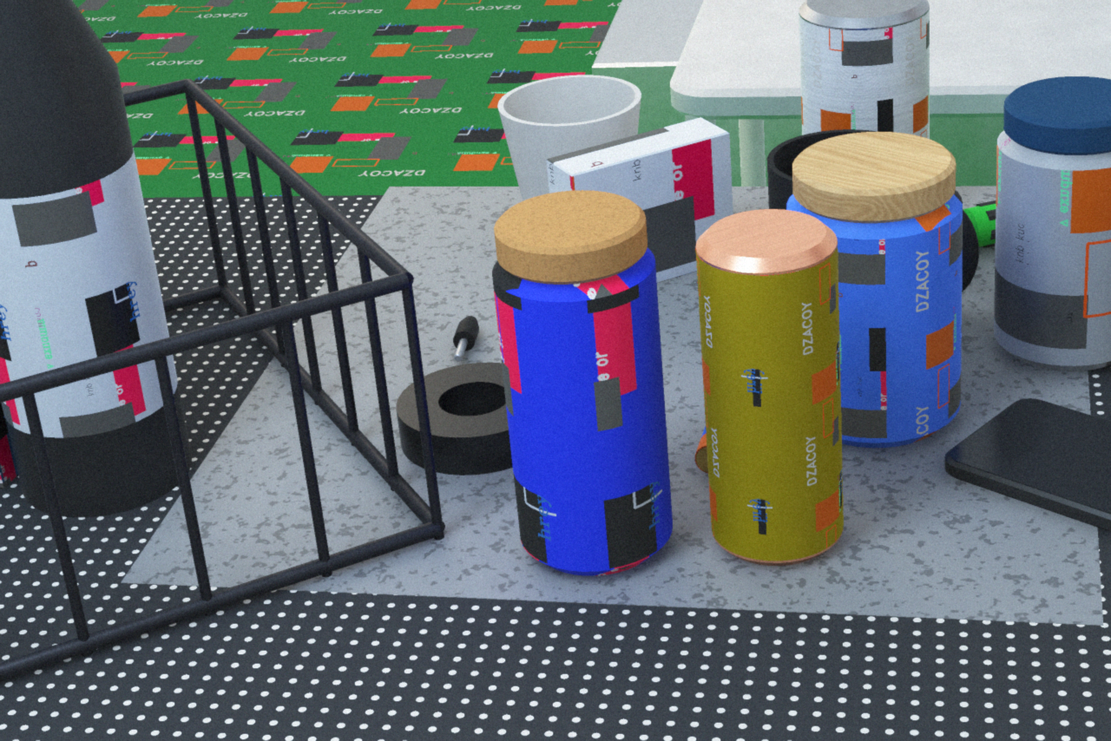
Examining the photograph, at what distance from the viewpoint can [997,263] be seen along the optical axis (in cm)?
93.5

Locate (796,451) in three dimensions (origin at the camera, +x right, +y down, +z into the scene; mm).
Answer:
(92, 31, 784)

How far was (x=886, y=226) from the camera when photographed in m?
0.84

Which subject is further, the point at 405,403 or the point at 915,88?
the point at 915,88

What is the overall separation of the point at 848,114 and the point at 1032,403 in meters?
0.21

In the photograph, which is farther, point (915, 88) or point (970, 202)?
point (970, 202)

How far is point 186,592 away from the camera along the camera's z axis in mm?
831

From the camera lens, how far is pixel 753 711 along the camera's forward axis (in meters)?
0.73

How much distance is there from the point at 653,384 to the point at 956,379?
0.553 ft

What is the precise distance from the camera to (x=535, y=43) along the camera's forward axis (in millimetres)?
3473

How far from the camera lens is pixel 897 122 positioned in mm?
1043

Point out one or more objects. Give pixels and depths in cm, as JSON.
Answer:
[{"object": "can", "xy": [772, 384], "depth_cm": 76.9}, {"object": "jar", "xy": [583, 380], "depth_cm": 76.9}]

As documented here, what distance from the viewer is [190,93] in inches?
39.89

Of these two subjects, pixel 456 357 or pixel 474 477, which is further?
pixel 456 357

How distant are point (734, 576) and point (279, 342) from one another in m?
0.29

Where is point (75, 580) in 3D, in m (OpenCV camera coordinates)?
(-0.183, 0.080, 0.781)

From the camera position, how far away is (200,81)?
344.6 centimetres

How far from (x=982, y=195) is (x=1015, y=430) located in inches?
10.78
